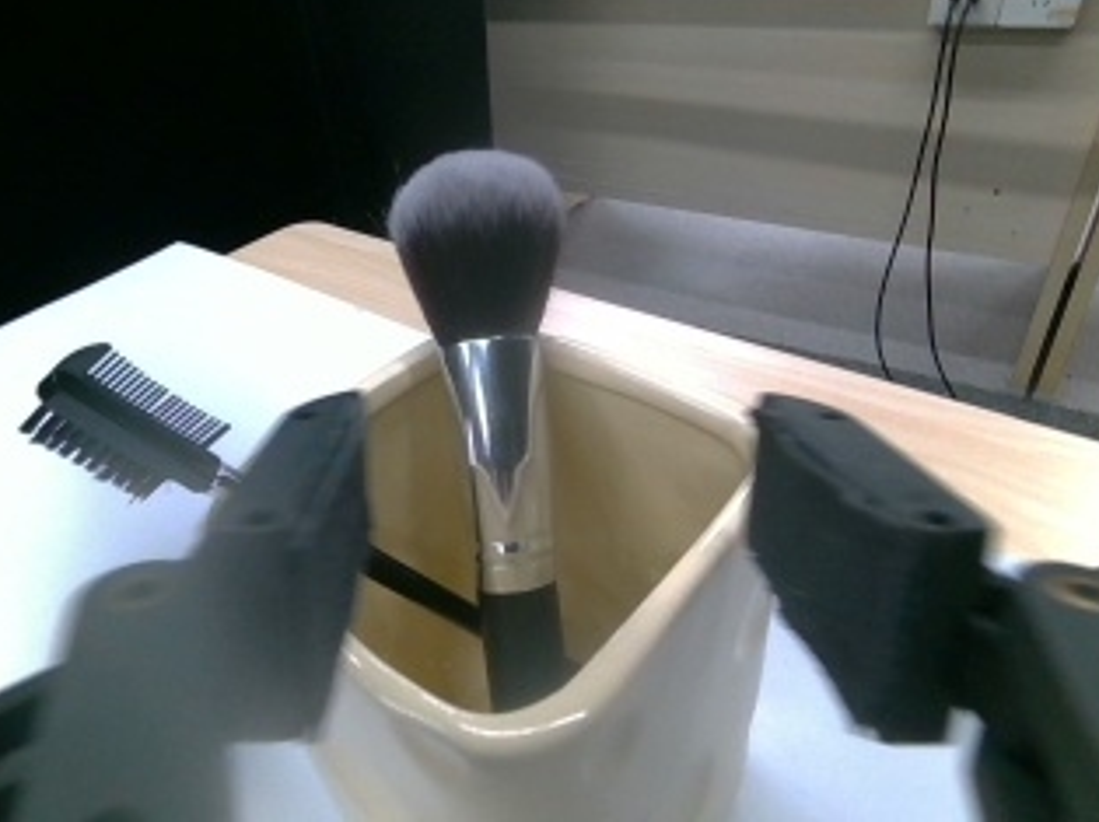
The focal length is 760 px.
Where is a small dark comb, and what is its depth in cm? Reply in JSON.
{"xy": [110, 421], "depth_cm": 11.6}
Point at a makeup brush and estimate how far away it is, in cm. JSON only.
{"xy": [474, 208], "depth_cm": 14.6}
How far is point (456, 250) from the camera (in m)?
0.147
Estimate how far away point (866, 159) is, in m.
1.213
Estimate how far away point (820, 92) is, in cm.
120.3
